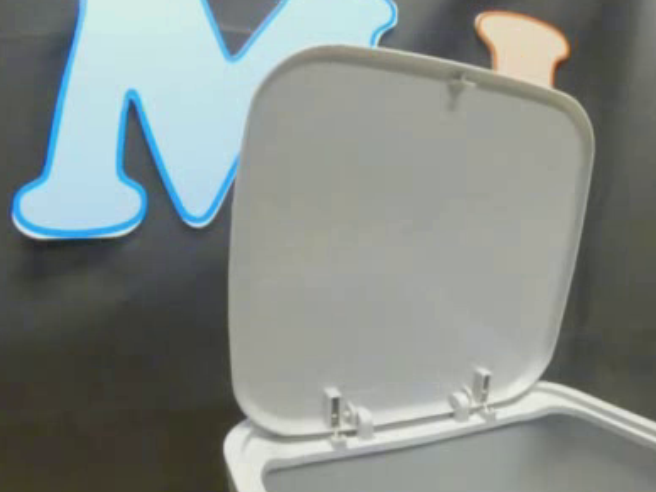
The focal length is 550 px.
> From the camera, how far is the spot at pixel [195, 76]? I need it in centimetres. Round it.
51 centimetres
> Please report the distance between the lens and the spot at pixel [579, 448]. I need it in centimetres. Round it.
26 centimetres
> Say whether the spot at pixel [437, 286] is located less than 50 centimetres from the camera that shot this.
Yes
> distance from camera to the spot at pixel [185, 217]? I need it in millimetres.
498 millimetres
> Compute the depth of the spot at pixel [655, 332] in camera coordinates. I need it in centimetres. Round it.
69 centimetres
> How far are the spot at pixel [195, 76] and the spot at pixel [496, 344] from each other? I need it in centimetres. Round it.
41 centimetres
